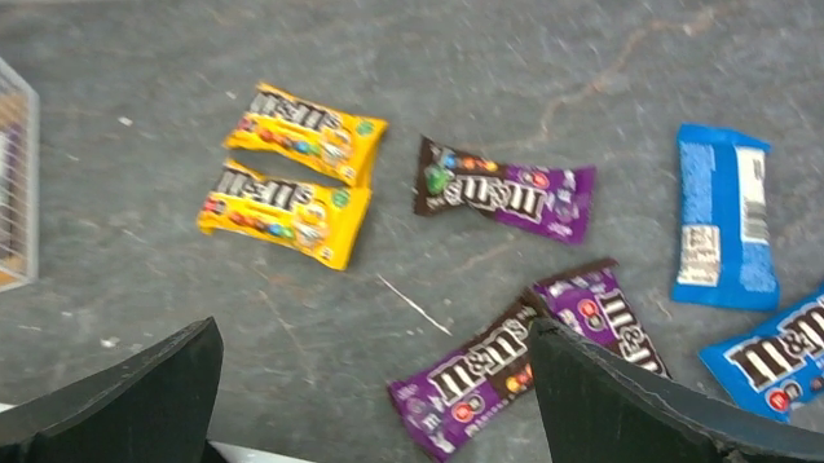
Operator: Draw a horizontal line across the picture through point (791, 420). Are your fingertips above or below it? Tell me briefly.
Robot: The fingertips appear above point (791, 420) in the picture.
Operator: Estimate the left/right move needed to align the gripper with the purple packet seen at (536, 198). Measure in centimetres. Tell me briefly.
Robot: About 11.3 cm right, I think.
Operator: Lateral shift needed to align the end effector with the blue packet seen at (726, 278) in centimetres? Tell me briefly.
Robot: 23.3 cm right or so.
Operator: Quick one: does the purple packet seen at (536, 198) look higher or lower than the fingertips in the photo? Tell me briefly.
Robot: In the photo, the purple packet seen at (536, 198) appears higher than the fingertips.
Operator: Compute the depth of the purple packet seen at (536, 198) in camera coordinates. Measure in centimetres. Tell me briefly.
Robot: The camera is 39.8 cm from the purple packet seen at (536, 198).
